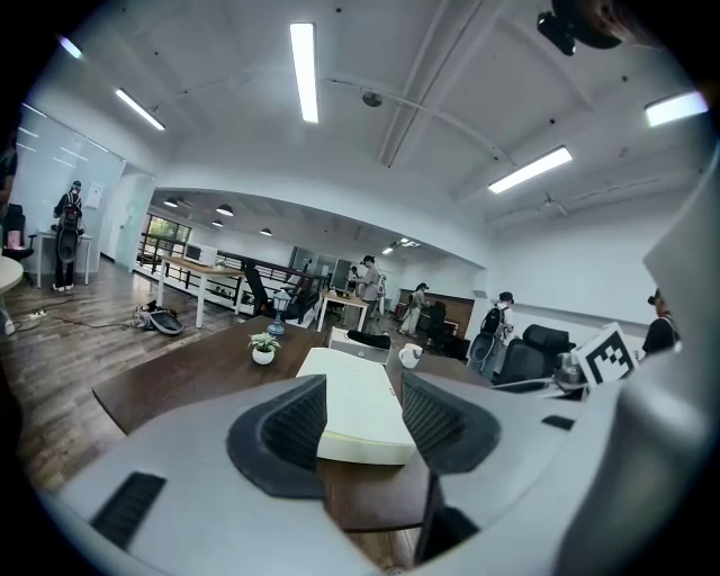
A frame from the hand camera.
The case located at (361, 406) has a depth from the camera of 0.3 m.
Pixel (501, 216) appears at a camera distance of 2.8 m.
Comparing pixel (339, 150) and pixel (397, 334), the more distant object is pixel (397, 334).
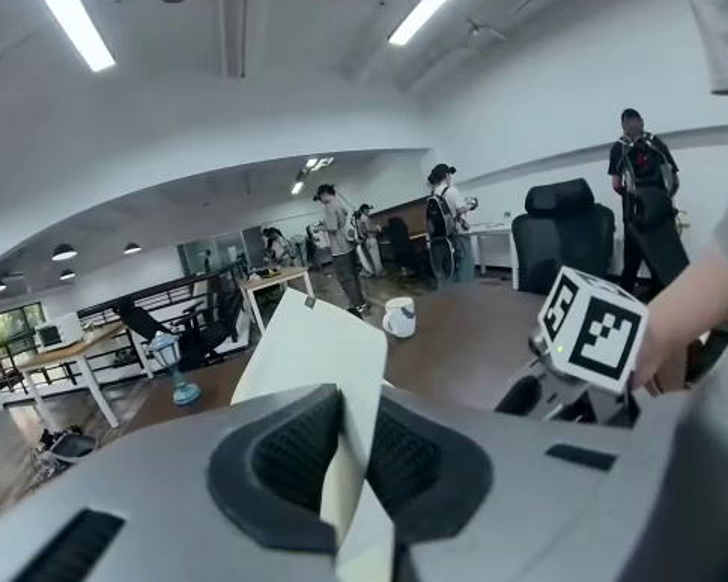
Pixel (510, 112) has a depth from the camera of 2.0 m.
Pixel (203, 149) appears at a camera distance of 1.9 m.
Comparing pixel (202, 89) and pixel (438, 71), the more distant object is pixel (438, 71).
